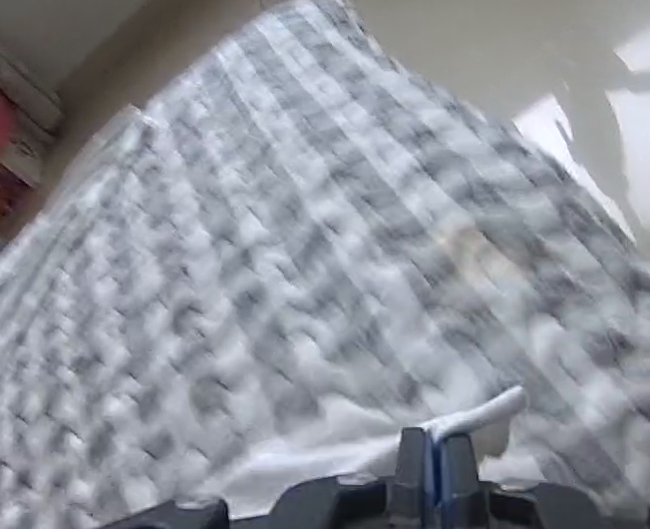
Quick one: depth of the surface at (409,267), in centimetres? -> 26.5 cm
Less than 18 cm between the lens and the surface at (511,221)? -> no
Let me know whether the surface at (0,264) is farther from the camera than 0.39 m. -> yes
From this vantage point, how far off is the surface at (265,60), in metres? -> 0.456 m
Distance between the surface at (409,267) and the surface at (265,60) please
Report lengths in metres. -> 0.241 m
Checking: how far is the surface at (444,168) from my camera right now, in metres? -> 0.302 m
